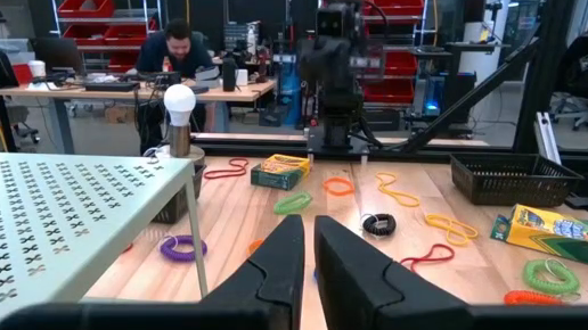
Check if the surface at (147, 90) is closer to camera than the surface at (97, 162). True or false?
false
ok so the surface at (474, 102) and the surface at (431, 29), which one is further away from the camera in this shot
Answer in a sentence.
The farther one is the surface at (431, 29).
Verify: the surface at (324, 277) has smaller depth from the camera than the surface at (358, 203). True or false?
true
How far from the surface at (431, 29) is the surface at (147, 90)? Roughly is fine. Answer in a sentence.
I get 122 inches.
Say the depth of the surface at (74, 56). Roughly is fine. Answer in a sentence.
It's 101 inches away.
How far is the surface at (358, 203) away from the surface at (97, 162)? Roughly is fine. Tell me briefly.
approx 15 inches
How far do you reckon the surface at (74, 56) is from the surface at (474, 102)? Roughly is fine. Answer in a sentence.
My estimate is 108 inches.
